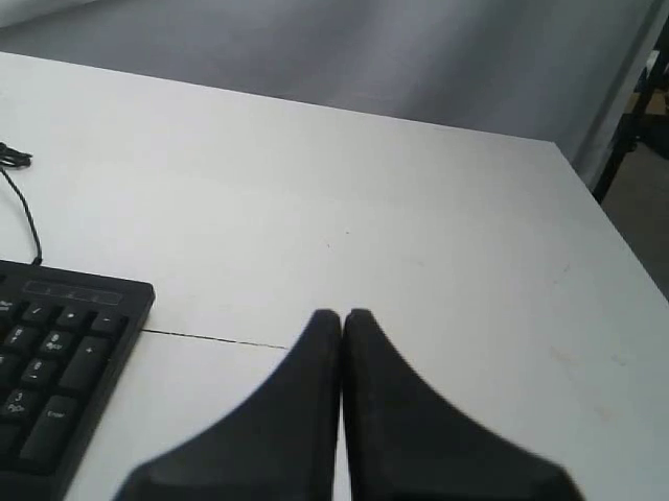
- remaining fingertip advance to the keyboard at (x=70, y=324)?
- About 16 cm along the axis.
- If you want to line up with the keyboard at (x=70, y=324), is it a left or a right move?
- left
